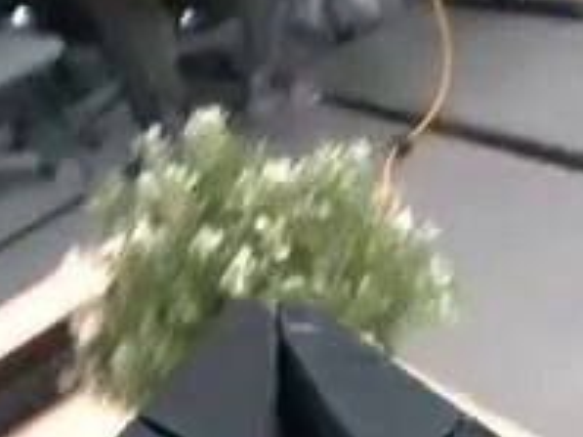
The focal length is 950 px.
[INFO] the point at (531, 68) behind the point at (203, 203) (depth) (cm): 242
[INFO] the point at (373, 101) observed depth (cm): 295
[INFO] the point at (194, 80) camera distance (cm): 297
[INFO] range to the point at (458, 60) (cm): 306
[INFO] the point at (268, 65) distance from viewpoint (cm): 294
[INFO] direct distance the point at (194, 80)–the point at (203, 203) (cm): 258
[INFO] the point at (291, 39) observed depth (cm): 323
